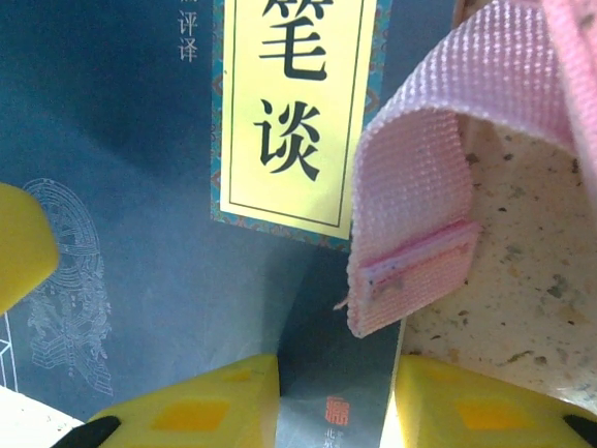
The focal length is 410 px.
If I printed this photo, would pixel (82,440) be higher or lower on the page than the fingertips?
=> lower
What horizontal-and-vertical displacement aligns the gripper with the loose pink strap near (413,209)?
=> 12 millimetres right and 45 millimetres up
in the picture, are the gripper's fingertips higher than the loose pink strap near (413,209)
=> no
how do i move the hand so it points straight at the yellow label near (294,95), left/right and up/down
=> 8 millimetres left and 60 millimetres up
